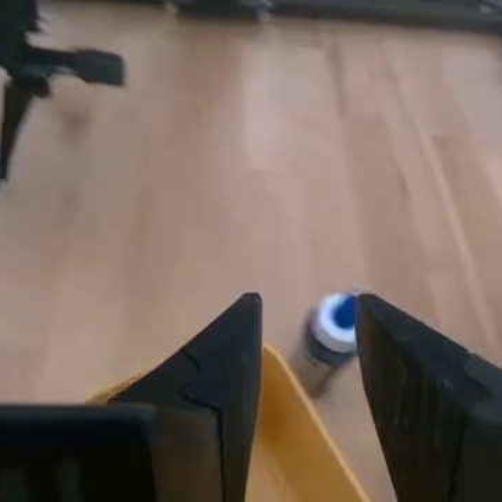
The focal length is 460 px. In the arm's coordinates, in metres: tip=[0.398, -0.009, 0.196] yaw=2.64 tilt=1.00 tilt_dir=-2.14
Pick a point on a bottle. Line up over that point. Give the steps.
Bottle: at (326, 350)
Spot straight below the gripper: (240, 481)
Offset right in the picture: about 0.038 m
Offset up in the picture: about 0.051 m
Picture right, in the arm's axes = (cos(yaw), sin(yaw)) = (cos(2.64), sin(2.64)) = (-0.877, 0.481)
Picture up, in the arm's axes = (-sin(yaw), cos(yaw)) = (-0.481, -0.877)
Move = offset right * picture right + offset up * picture up = 0.038 * (-0.877, 0.481) + 0.051 * (-0.481, -0.877) = (-0.058, -0.026) m
New position = tip + move = (0.398, -0.009) + (-0.058, -0.026) = (0.340, -0.035) m
Distance to move = sqrt((-0.058)^2 + (-0.026)^2) = 0.064 m
Lined up before the move (within 0.02 m)? 0.064 >= 0.02, so no
